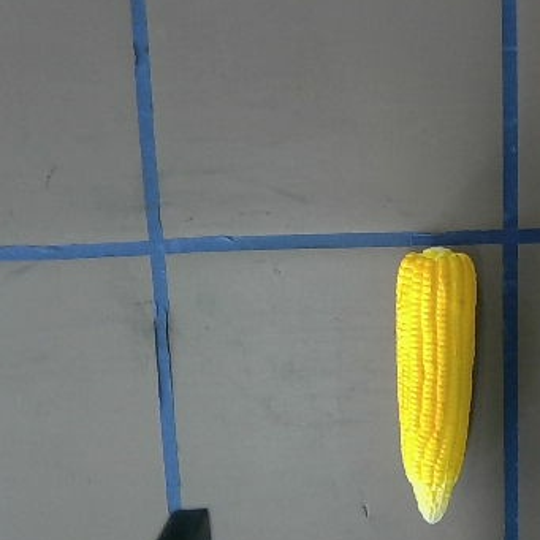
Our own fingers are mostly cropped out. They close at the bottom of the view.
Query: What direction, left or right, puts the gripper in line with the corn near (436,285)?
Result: right
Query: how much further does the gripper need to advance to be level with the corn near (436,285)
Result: around 29.2 cm
